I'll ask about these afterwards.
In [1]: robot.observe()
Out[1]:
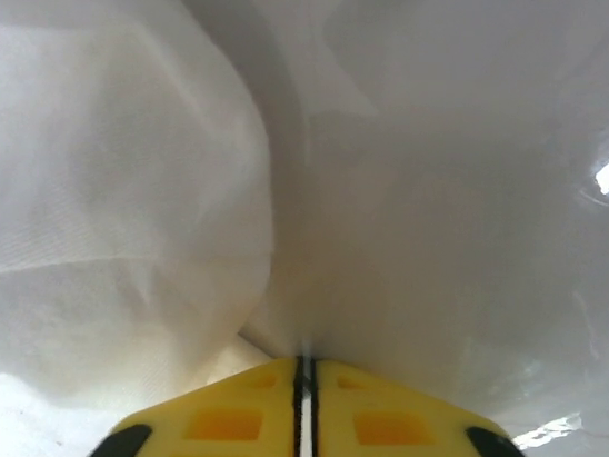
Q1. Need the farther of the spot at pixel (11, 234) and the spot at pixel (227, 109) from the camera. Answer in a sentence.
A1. Out of the spot at pixel (11, 234) and the spot at pixel (227, 109), the one further from the camera is the spot at pixel (11, 234).

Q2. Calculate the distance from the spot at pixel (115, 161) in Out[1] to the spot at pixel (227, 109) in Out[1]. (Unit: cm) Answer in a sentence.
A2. As the crow flies, the spot at pixel (115, 161) in Out[1] to the spot at pixel (227, 109) in Out[1] is 2.5 centimeters.

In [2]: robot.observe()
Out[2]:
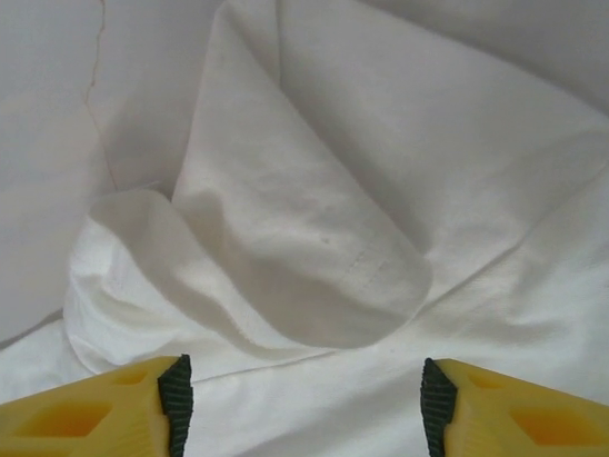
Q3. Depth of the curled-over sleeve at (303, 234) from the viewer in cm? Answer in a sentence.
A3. The distance between the lens and the curled-over sleeve at (303, 234) is 13.9 centimeters.

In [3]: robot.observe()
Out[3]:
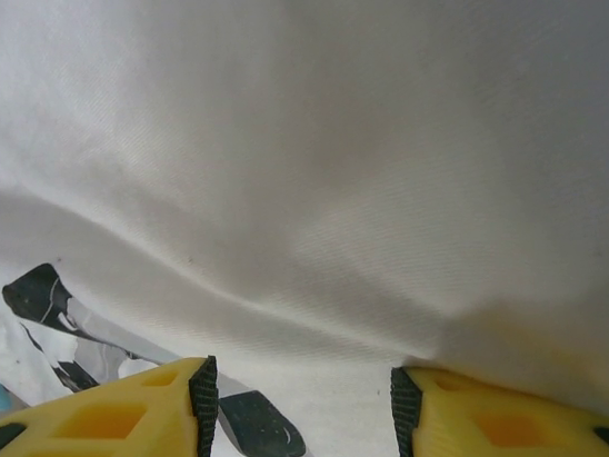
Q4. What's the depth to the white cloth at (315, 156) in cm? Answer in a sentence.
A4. The depth of the white cloth at (315, 156) is 7.8 centimeters.

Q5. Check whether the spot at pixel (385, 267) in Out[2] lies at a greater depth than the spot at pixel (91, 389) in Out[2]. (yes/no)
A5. Yes

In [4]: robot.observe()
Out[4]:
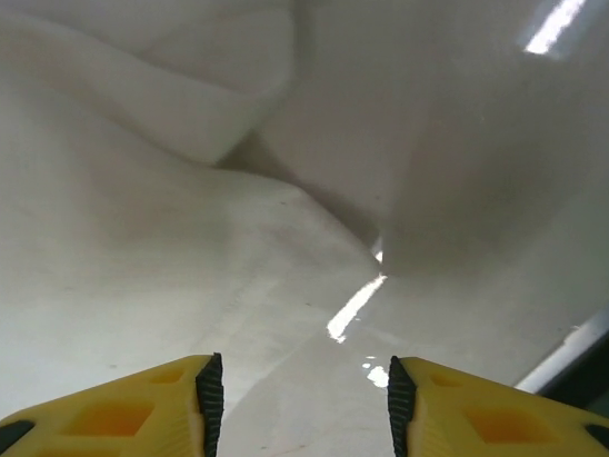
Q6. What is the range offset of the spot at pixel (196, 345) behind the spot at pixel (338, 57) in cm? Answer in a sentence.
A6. Measured from the camera, the spot at pixel (196, 345) sits behind the spot at pixel (338, 57) by 4.2 centimeters.

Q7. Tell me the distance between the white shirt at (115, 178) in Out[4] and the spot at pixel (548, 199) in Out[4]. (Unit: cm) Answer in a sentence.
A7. The distance separating the white shirt at (115, 178) in Out[4] and the spot at pixel (548, 199) in Out[4] is roughly 9.9 centimeters.

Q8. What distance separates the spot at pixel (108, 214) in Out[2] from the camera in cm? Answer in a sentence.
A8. From where the picture was taken, the spot at pixel (108, 214) in Out[2] is about 15.3 centimeters away.

